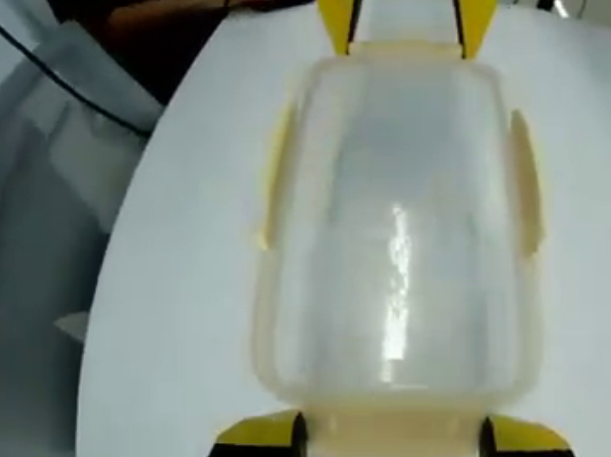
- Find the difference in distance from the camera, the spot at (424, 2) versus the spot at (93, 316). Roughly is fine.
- Approx. 0.12 m
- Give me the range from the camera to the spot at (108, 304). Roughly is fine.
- Approx. 0.28 m
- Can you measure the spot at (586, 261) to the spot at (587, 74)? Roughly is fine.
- Approx. 0.26 m
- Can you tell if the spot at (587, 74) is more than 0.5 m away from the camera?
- No
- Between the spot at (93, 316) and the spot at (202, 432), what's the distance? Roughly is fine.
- Approx. 0.15 m
